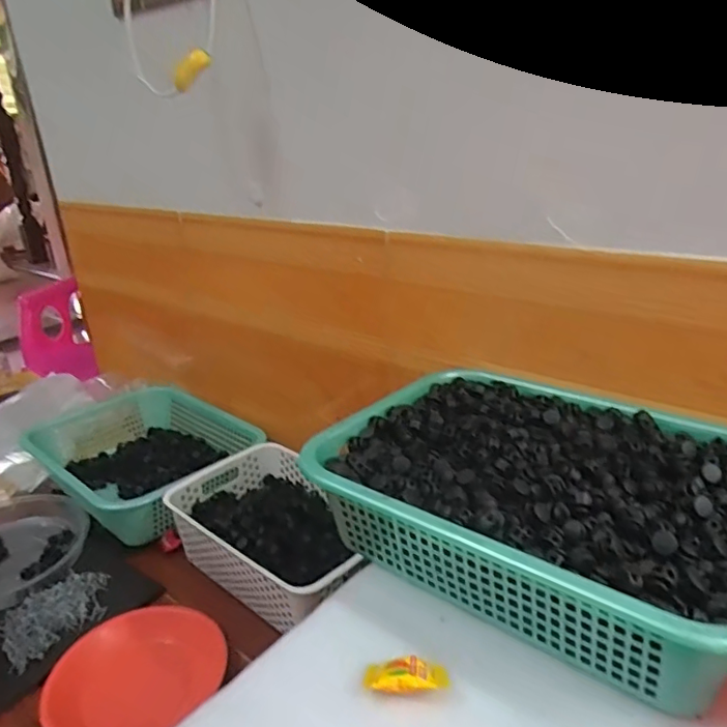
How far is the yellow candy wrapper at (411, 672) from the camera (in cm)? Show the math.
Edge pixels: (362, 682), (447, 671)
Physical span ~ 6.1 cm
Apparent span = sqrt((447 - 362)**2 + (682 - 671)**2) = 86 px
Focal length ~ 600 px
Distance from the camera = focal length * physical span / apparent span = 600 * 6.1 / 86 = 42.6 cm
